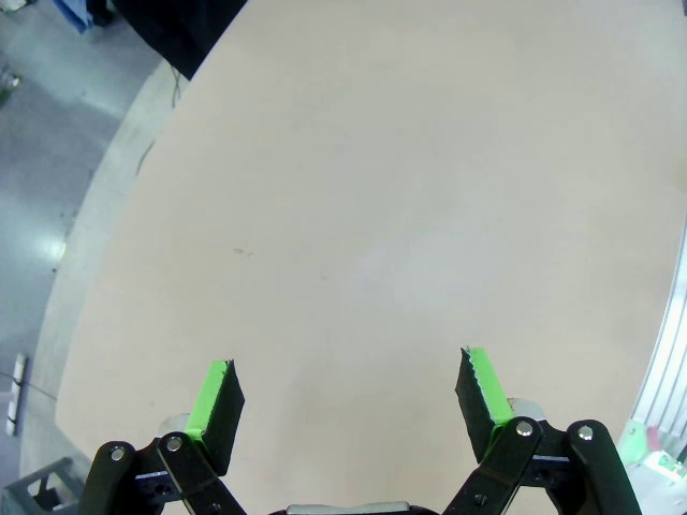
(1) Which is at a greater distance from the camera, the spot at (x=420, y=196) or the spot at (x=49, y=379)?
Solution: The spot at (x=49, y=379) is the farther one.
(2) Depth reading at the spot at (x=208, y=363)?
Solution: It's about 37.1 centimeters away.
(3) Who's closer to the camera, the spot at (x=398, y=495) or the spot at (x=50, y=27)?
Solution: That's the spot at (x=398, y=495).
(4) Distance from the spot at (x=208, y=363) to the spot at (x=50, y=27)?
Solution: The distance is about 293.5 centimeters.
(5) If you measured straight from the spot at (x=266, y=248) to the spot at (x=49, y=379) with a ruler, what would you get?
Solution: Roughly 160.7 centimeters in a straight line.
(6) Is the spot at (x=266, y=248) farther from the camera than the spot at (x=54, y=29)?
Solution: no
